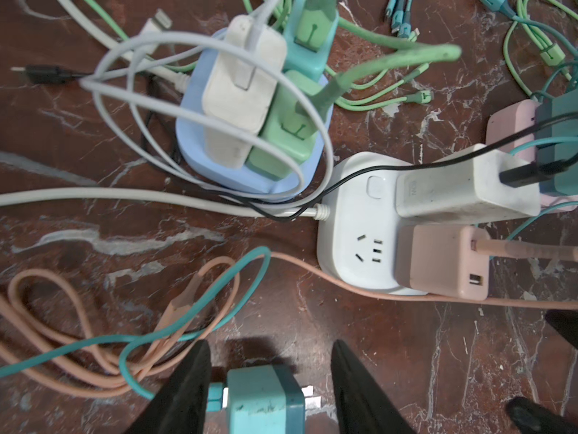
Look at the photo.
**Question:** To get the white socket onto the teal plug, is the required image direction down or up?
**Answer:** down

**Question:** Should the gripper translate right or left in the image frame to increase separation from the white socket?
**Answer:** left

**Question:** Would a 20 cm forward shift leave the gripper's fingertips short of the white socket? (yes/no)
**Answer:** no

